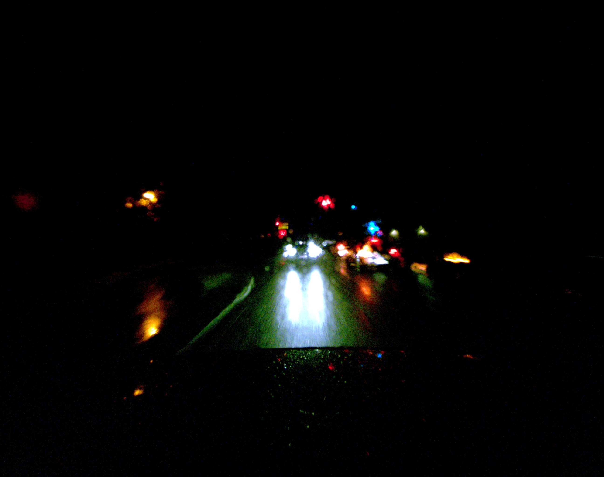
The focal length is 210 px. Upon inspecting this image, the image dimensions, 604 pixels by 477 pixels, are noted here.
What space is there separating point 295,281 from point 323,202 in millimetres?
19215

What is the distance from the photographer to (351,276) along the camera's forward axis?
30.2ft

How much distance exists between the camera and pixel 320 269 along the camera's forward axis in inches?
455

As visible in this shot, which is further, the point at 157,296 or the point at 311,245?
the point at 311,245

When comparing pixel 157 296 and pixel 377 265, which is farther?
pixel 377 265

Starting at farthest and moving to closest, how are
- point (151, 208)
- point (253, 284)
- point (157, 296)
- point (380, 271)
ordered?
point (151, 208) → point (380, 271) → point (253, 284) → point (157, 296)

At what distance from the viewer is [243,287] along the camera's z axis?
7.12 m

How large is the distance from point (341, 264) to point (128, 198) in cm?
8234

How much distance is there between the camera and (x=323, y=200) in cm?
2653

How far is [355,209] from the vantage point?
26.8m

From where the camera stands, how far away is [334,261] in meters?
15.0

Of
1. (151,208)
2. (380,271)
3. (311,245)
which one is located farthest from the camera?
(151,208)

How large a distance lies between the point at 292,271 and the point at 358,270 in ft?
11.7

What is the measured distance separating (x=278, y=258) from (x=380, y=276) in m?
11.6

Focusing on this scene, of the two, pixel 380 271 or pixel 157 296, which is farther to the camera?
pixel 380 271

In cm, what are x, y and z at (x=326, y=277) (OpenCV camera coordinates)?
(102, 158, 929)

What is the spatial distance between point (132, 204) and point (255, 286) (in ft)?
280

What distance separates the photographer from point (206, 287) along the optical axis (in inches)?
287

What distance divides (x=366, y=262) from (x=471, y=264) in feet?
19.5

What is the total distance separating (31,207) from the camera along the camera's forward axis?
62.8 feet

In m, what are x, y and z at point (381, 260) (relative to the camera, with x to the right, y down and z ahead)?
(3.35, 0.84, 9.09)

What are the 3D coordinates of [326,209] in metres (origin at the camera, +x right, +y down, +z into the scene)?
(2.88, -3.88, 26.66)

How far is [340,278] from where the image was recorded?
8.74 meters
